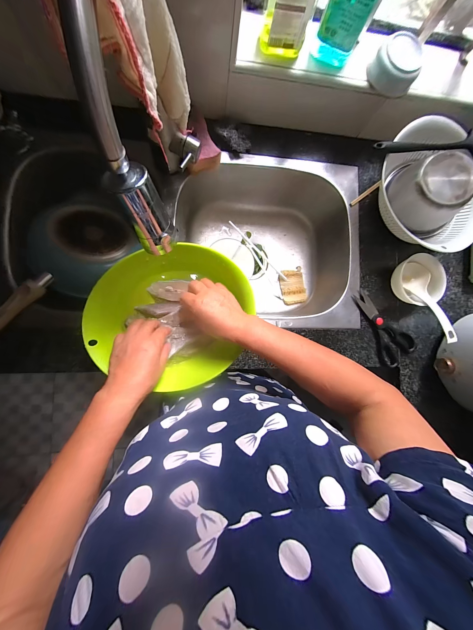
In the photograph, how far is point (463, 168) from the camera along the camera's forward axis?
44.9cm

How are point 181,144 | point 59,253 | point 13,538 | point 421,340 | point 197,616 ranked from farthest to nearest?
point 421,340
point 59,253
point 181,144
point 13,538
point 197,616

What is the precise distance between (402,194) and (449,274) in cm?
26.0

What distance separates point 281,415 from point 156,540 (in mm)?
147

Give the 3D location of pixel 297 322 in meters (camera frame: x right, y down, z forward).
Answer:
(0.141, 0.017, 0.516)

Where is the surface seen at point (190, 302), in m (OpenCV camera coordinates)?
(-0.076, -0.020, 0.367)

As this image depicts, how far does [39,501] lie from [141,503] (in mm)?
145

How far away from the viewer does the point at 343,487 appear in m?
0.19

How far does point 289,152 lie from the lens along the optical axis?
55.4 cm

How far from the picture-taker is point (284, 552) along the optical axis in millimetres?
163

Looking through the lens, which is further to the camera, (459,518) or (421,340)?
(421,340)

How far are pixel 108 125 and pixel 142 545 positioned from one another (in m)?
0.34

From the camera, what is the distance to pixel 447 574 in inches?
5.38

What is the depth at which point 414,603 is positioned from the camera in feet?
0.44

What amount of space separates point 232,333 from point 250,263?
32.1 cm

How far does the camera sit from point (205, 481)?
211 mm

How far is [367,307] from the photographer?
0.54 metres

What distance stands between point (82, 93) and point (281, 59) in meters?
0.48

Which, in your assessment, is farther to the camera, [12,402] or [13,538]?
[12,402]

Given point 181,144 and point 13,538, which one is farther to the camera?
point 181,144

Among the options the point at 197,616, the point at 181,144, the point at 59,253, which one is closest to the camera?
the point at 197,616

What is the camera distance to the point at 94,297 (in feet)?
1.22

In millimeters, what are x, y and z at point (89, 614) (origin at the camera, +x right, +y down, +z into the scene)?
(-101, 207, 154)
